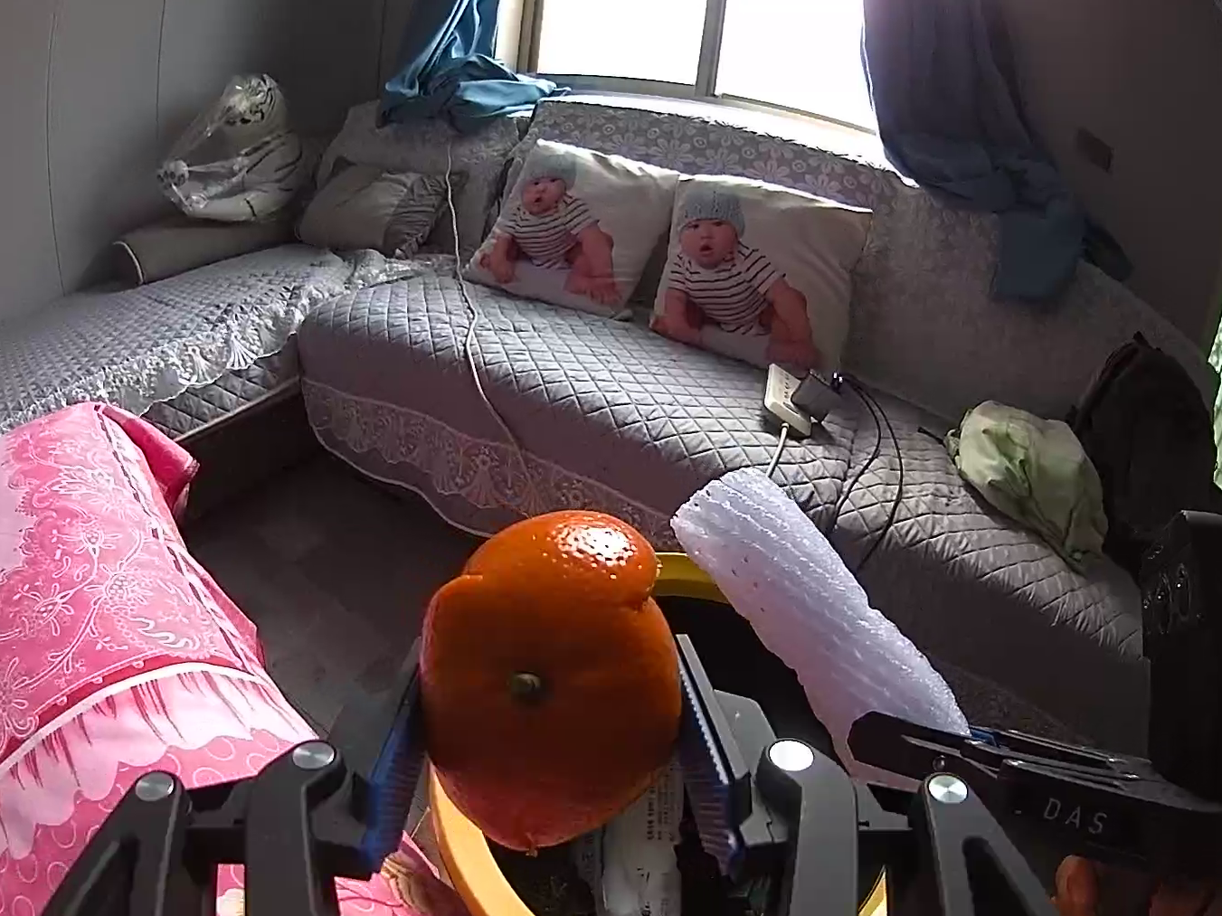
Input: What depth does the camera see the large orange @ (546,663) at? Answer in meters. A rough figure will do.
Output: About 0.09 meters
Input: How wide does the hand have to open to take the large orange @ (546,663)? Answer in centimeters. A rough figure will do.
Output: About 5 centimeters
